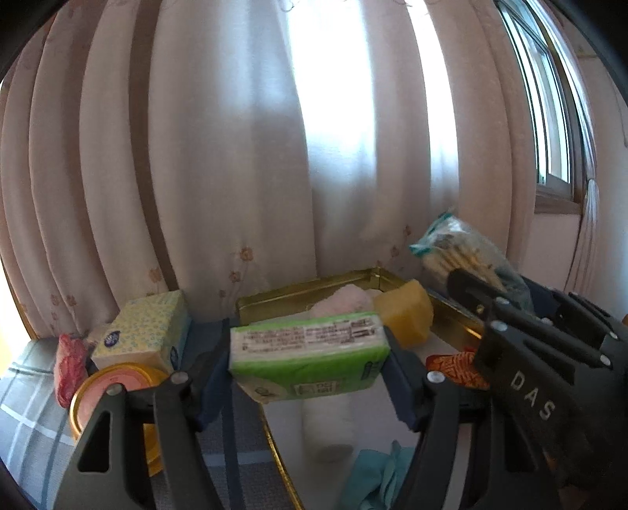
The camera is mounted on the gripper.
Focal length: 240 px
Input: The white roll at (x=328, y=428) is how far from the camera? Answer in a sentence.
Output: The depth of the white roll at (x=328, y=428) is 13.1 centimetres.
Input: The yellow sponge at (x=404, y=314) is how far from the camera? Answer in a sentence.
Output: The depth of the yellow sponge at (x=404, y=314) is 19.6 centimetres.
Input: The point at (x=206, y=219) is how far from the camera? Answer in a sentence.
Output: The depth of the point at (x=206, y=219) is 26.3 centimetres.
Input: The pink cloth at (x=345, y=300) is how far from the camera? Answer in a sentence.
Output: The depth of the pink cloth at (x=345, y=300) is 21.6 centimetres.
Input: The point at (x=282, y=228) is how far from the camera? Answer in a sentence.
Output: The depth of the point at (x=282, y=228) is 29.0 centimetres.
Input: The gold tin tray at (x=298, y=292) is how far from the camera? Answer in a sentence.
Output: The depth of the gold tin tray at (x=298, y=292) is 29.6 centimetres.
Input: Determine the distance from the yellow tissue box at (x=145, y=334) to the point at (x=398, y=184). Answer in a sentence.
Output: Measured point to point, the yellow tissue box at (x=145, y=334) and the point at (x=398, y=184) are 35.7 centimetres apart.
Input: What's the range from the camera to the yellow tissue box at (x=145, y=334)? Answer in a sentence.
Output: The yellow tissue box at (x=145, y=334) has a depth from the camera of 19.5 centimetres.
